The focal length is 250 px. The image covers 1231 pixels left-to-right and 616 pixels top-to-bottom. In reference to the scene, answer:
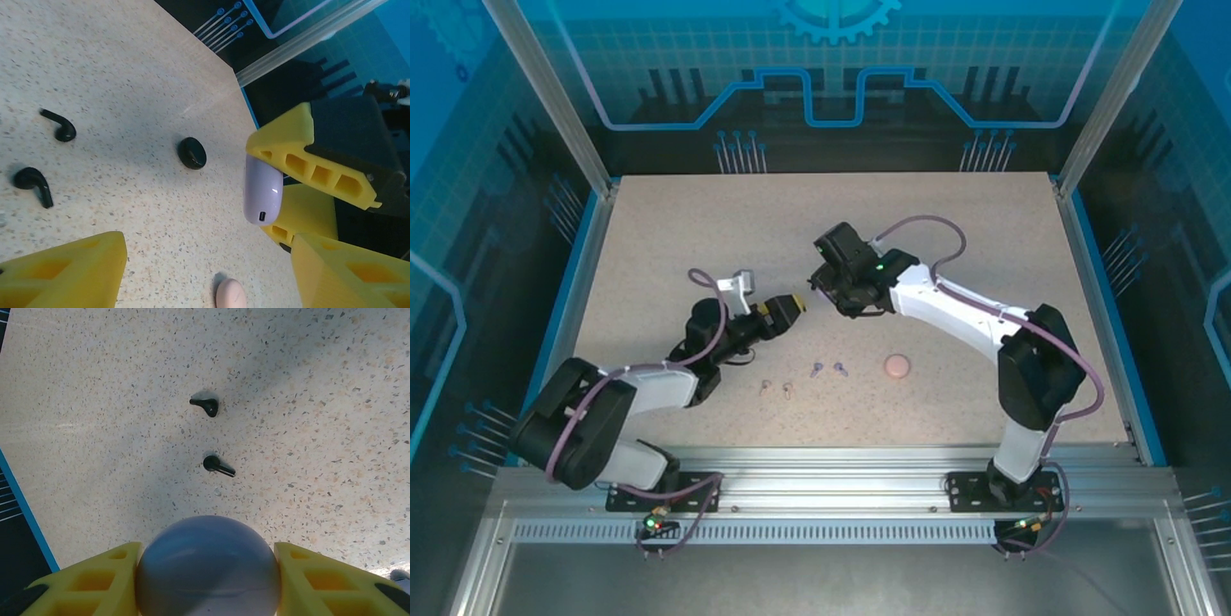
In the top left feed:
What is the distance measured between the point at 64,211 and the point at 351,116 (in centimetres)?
20.1

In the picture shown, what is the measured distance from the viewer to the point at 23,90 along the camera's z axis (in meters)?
0.201

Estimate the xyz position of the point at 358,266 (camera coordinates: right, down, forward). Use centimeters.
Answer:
(4.2, 3.1, 6.8)

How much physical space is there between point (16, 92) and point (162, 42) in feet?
1.037

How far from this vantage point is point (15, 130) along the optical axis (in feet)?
0.603

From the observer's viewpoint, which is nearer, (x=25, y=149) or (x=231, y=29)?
(x=25, y=149)

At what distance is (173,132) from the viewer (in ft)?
1.189

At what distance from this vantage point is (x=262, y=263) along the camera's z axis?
16.65 inches

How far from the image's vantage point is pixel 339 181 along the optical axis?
0.113 meters

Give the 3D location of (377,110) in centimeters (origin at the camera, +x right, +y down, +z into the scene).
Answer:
(8.3, -2.1, 11.9)

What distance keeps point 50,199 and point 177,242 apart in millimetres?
143

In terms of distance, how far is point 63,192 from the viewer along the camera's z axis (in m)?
0.194

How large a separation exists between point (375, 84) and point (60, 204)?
249 millimetres

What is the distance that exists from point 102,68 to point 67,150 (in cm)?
12.7

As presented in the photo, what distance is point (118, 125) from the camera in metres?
0.276

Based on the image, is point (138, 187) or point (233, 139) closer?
point (138, 187)

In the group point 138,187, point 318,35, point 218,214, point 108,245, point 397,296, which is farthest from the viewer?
point 318,35

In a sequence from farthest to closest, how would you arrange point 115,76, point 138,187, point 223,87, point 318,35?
point 318,35 > point 223,87 > point 115,76 > point 138,187

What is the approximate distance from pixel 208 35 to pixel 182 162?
0.439 m

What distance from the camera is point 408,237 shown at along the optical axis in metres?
0.114

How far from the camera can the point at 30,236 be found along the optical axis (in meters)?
0.164

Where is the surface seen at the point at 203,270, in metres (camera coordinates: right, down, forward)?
(-0.002, 0.136, 0.291)

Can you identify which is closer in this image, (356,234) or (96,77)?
(356,234)
